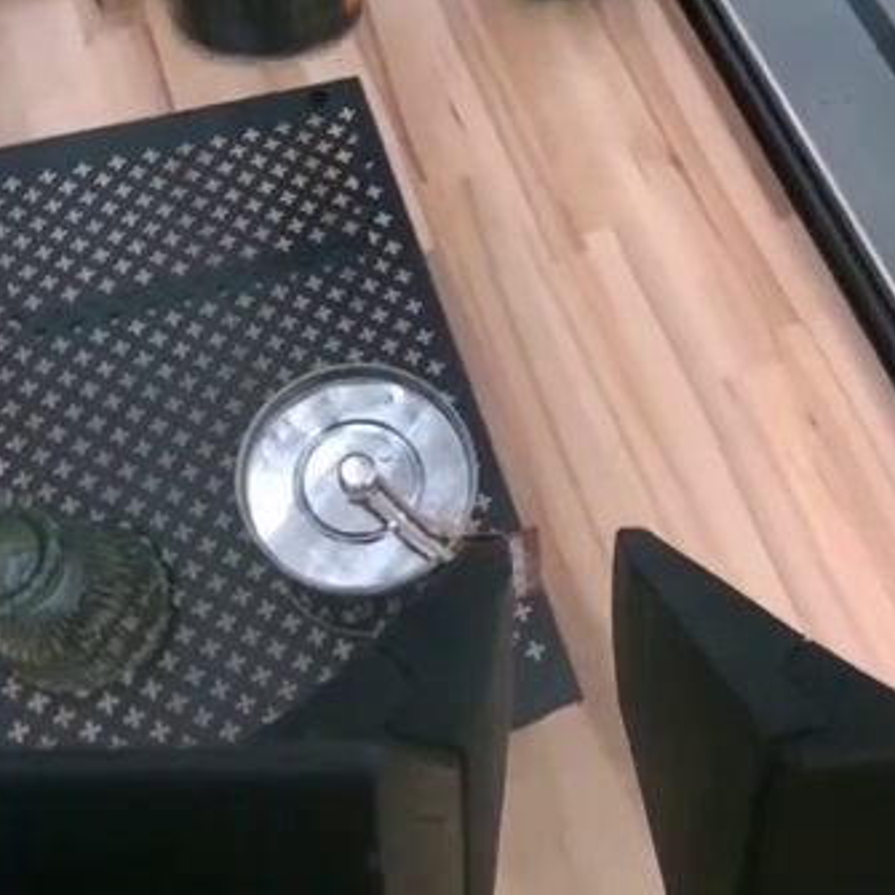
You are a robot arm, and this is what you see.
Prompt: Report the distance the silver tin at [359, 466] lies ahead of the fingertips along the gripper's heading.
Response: I'd say 154 mm.

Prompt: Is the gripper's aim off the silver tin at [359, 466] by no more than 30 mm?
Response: No.

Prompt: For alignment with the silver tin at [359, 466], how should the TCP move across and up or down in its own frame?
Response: It's 50 mm to the left and 53 mm down.

